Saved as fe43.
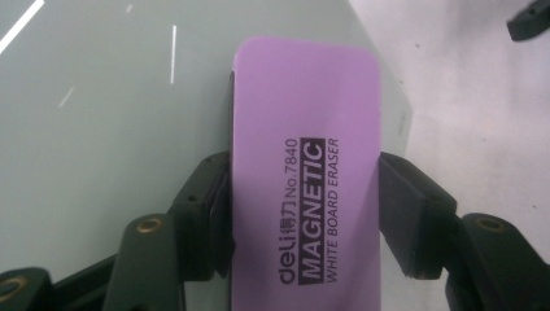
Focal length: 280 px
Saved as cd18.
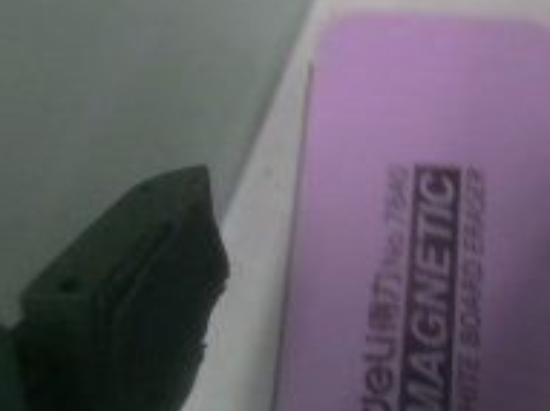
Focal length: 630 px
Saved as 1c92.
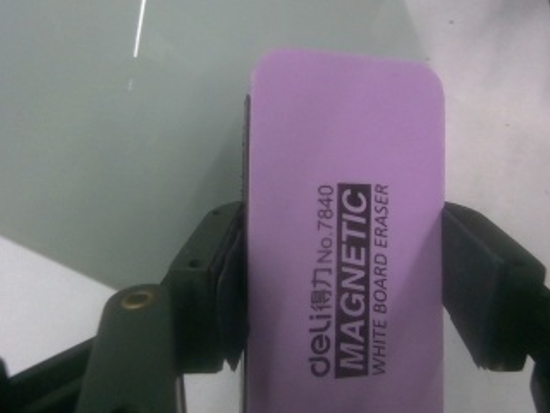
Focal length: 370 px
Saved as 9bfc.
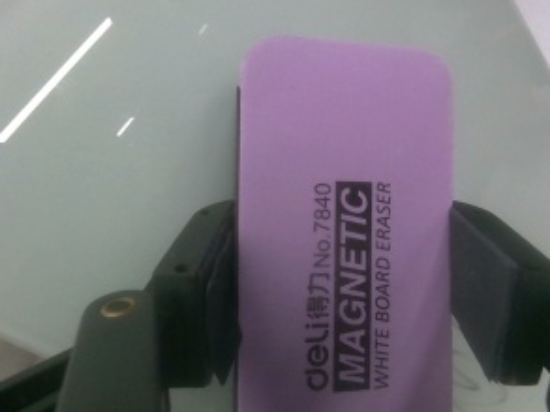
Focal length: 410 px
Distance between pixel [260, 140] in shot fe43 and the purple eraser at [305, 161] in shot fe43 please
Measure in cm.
1.4
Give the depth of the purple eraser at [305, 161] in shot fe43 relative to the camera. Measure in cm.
7.9
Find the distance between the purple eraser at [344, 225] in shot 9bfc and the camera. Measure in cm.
7.9
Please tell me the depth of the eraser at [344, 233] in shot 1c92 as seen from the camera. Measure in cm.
7.7
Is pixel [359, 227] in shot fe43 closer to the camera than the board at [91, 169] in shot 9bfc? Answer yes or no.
yes
